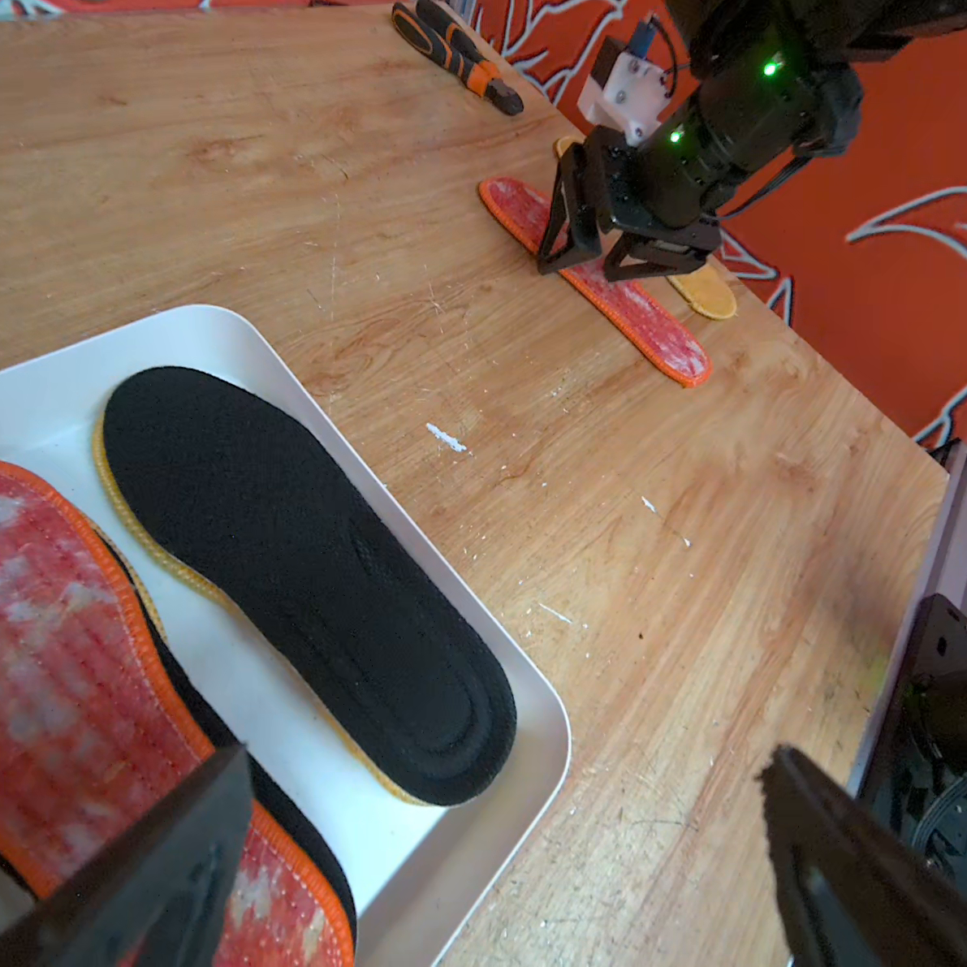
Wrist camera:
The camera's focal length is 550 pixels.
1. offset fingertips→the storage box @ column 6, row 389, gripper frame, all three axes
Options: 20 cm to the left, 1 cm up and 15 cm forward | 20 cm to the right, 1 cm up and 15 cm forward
20 cm to the left, 1 cm up and 15 cm forward
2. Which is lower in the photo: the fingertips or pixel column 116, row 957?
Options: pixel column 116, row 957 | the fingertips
pixel column 116, row 957
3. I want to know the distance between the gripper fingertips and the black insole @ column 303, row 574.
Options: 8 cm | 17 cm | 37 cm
17 cm
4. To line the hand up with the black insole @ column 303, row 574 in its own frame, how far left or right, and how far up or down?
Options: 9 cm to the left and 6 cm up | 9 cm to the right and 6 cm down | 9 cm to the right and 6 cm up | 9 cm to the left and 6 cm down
9 cm to the left and 6 cm down
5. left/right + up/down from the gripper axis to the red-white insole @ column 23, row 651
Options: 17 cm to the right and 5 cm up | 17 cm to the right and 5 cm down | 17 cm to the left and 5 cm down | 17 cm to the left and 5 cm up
17 cm to the left and 5 cm down
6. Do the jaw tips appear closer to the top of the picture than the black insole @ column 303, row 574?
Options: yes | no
no
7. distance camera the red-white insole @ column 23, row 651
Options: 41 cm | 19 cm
19 cm
